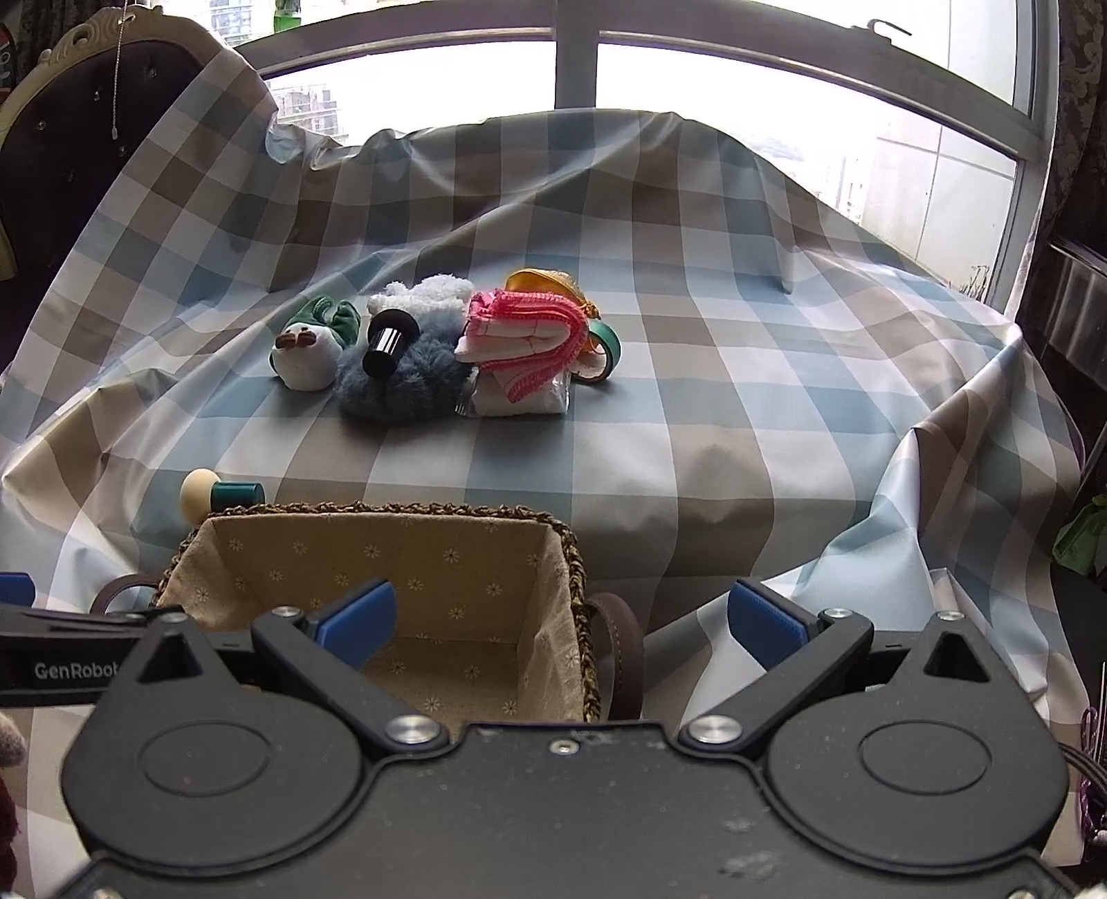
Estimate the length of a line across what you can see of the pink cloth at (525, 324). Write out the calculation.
Physical size ≈ 6.3 cm
Edges: (488, 371), (552, 293)
Size in pixels = √((552 - 488)² + (371 - 293)²) = 101 px
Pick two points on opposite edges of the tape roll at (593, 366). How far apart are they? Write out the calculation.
Physical size ≈ 4.5 cm
Edges: (587, 382), (609, 326)
Size in pixels = √((609 - 587)² + (382 - 326)²) = 60 px
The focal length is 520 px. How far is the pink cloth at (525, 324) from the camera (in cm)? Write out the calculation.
Depth = focal length · physical size / size in pixels = 520 · 6.3 / 101 = 32.4 cm
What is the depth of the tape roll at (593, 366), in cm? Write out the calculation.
Depth = focal length · physical size / size in pixels = 520 · 4.5 / 60 = 39.0 cm
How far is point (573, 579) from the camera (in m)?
0.237
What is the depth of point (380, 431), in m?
0.333
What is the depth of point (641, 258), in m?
0.571
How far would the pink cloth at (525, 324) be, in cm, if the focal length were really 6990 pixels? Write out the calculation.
Depth = focal length · physical size / size in pixels = 6990 · 6.3 / 101 = 436.0 cm
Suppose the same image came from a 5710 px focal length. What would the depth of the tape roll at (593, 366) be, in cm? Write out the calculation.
Depth = focal length · physical size / size in pixels = 5710 · 4.5 / 60 = 428.2 cm
